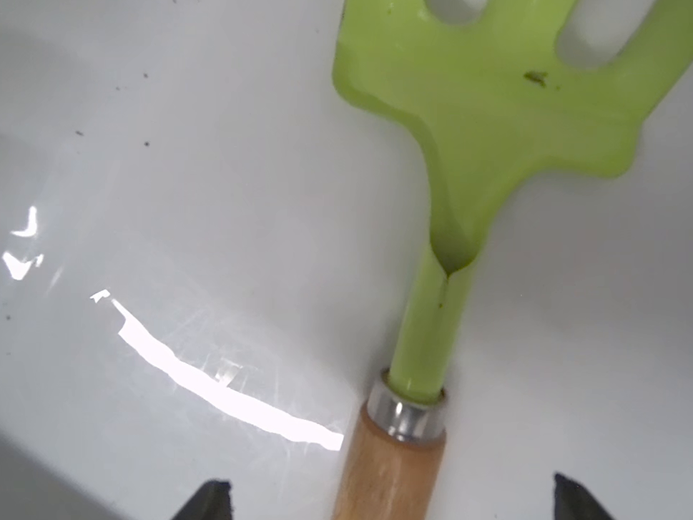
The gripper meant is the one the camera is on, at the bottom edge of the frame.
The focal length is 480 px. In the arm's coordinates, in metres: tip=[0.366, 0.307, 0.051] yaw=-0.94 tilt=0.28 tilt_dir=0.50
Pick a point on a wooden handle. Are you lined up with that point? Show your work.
Wooden handle: at (390, 468)
Going straight down, the gripper lands at: (386, 434)
Gap right in the picture ≈ 0.001 m
Gap up in the picture ≈ -0.007 m
Picture right, in the arm's axes = (cos(yaw), sin(yaw)) = (cos(-0.94), sin(-0.94)) = (0.590, -0.808)
Picture up, in the arm's axes = (-sin(yaw), cos(yaw)) = (0.808, 0.590)
Move = gap right × picture right + gap up × picture up = 0.001 × (0.590, -0.808) + (-0.007) × (0.808, 0.590) = (-0.005, -0.005) m
Goal = tip + move = (0.366, 0.307) + (-0.005, -0.005) = (0.361, 0.302) m
Length of the move = √((-0.005)² + (-0.005)²) = 0.007 m
Lined up (within 0.02 m)? 0.007 < 0.02, so yes
